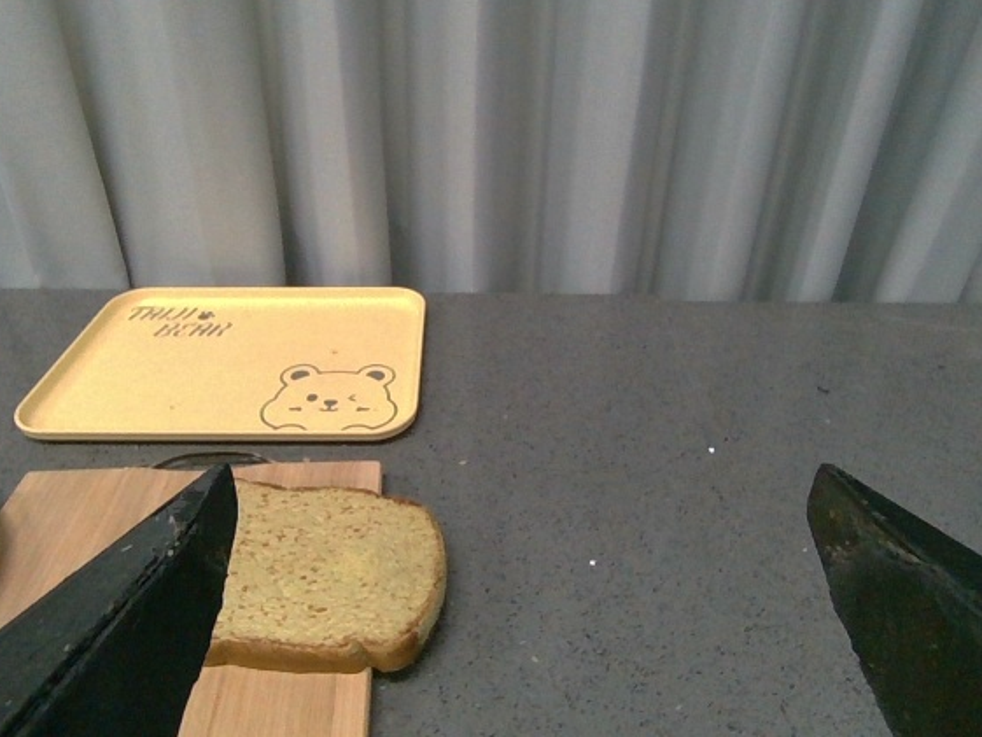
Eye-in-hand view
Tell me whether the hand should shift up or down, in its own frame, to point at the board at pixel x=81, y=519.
down
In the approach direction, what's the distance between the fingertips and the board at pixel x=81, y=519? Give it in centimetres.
~23.5 cm
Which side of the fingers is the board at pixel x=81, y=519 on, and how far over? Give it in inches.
9.4 in to the left
